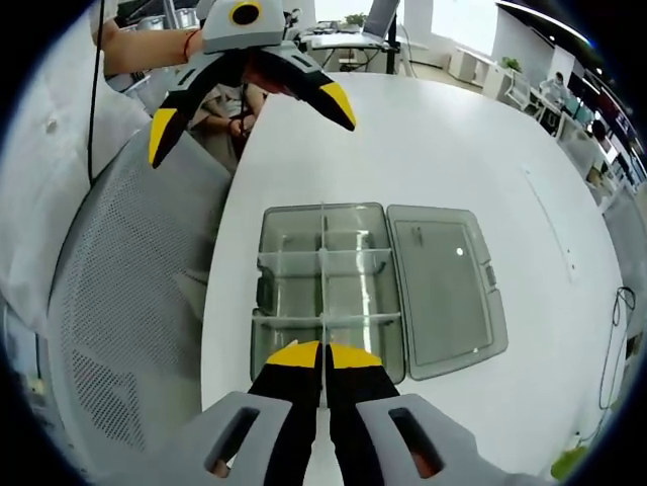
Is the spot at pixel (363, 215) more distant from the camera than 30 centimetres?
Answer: no
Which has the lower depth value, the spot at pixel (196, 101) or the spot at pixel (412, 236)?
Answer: the spot at pixel (196, 101)
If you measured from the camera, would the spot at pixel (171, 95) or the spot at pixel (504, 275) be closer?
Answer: the spot at pixel (171, 95)
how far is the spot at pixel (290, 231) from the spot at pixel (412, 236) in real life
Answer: 12.7 centimetres
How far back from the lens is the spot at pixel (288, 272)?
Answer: 20.9 centimetres
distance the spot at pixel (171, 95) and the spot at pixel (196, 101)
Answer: 2.5 centimetres
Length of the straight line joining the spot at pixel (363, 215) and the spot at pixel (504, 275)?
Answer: 20.1 centimetres
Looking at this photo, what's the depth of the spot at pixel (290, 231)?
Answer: 22.7 centimetres
